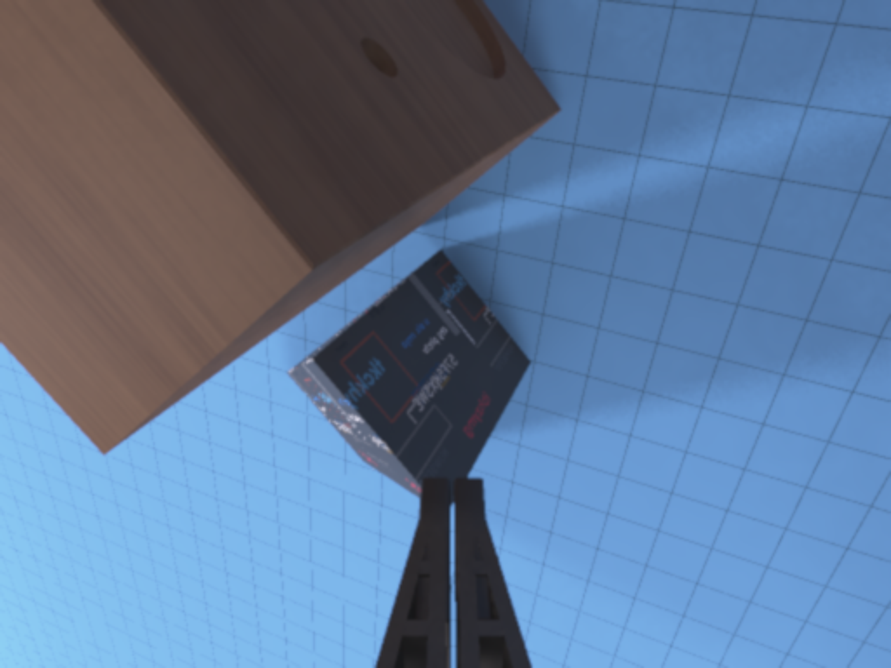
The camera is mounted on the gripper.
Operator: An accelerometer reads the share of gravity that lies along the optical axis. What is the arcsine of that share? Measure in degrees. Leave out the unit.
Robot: 55
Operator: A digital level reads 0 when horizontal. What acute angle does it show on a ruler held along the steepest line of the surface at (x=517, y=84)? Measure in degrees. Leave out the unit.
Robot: 90
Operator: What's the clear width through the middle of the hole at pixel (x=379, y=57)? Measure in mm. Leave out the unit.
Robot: 10
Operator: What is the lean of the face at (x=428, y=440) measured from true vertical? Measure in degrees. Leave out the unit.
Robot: 0
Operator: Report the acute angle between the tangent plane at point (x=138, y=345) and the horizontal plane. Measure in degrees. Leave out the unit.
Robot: 0
